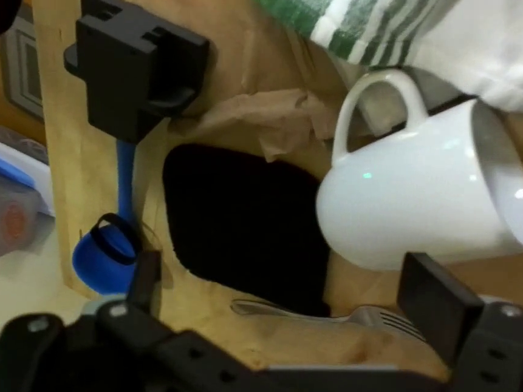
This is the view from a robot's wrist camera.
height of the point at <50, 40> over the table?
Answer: Its height is 0.0 cm.
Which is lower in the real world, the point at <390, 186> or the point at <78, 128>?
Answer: The point at <78, 128> is lower.
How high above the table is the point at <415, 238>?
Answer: Its height is 7.8 cm.
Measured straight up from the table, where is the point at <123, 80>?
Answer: It's 4.5 cm up.
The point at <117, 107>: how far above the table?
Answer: It's 4.4 cm up.
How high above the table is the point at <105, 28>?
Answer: Its height is 4.1 cm.
